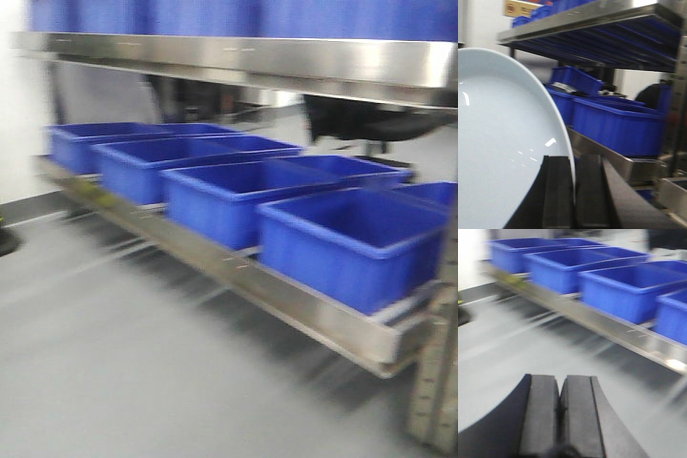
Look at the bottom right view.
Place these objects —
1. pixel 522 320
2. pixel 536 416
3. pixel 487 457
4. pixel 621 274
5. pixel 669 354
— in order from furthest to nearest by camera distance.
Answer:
pixel 522 320 → pixel 621 274 → pixel 669 354 → pixel 536 416 → pixel 487 457

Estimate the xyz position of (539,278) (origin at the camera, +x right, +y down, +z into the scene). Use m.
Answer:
(-0.195, -0.392, 1.687)

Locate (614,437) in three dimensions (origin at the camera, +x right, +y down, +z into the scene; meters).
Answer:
(0.013, 0.030, 0.093)

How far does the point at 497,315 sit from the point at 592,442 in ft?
7.022

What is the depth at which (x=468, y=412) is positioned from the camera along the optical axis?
1.343m

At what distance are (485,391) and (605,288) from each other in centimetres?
80.1

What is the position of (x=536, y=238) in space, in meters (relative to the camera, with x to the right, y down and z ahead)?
(-0.290, -0.853, 2.265)

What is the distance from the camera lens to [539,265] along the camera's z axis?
165.0 centimetres

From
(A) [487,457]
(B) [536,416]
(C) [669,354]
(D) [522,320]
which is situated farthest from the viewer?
(D) [522,320]

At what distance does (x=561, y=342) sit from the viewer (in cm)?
187.3

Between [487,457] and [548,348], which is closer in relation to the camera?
[487,457]

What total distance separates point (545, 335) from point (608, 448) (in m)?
1.838

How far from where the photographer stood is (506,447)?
0.262 ft

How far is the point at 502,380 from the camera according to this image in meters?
1.539

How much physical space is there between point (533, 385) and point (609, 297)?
129.4cm

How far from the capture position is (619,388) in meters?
1.526

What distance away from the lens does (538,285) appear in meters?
1.697

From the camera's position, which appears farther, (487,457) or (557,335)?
(557,335)

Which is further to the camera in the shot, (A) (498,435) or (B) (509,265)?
(B) (509,265)

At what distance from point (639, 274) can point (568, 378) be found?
1.753m

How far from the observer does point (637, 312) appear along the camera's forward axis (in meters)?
1.308

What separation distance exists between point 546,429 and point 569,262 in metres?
1.995

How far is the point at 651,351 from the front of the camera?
1.283 meters
